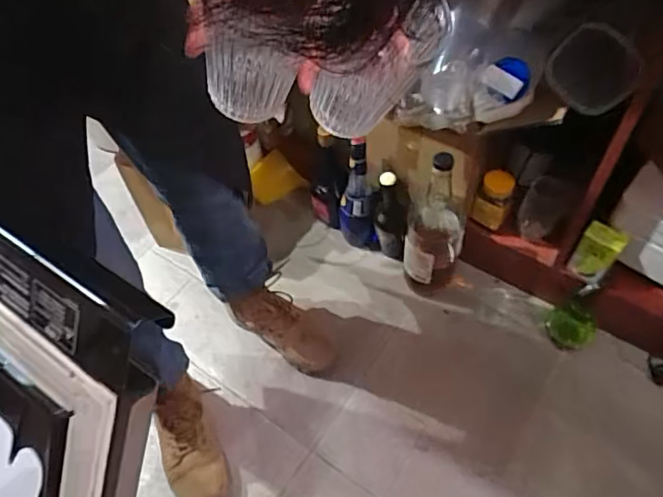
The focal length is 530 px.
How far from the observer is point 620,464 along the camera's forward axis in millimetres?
881

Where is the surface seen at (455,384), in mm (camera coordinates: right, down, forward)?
(225, 248, 957)

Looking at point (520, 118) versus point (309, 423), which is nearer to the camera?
point (520, 118)

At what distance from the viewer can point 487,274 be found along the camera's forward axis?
1087 mm

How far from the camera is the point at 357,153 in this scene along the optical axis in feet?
3.114

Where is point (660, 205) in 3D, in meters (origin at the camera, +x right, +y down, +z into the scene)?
(0.504, -0.067, 0.804)

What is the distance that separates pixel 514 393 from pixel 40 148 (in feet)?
2.719

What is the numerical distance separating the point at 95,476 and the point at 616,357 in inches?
35.59

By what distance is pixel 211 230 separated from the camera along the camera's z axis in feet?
2.435

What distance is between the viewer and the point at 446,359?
984 mm

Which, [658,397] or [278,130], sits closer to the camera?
[658,397]

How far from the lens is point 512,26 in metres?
0.789

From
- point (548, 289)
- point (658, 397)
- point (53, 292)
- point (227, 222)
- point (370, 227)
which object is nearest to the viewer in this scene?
point (53, 292)

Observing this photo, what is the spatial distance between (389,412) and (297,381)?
17.6cm

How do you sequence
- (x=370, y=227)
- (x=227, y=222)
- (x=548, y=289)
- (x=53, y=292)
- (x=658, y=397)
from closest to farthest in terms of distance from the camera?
1. (x=53, y=292)
2. (x=227, y=222)
3. (x=658, y=397)
4. (x=548, y=289)
5. (x=370, y=227)

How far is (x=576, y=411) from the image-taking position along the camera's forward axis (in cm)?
92.1

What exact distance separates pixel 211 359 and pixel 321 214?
0.388 metres

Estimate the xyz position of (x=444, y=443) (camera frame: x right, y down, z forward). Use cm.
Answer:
(19.3, 33.3, 89.7)

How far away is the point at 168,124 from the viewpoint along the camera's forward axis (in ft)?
1.969

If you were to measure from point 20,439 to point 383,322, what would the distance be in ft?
2.417

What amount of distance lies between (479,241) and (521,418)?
39.7 centimetres

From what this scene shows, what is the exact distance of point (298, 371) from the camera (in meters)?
0.980
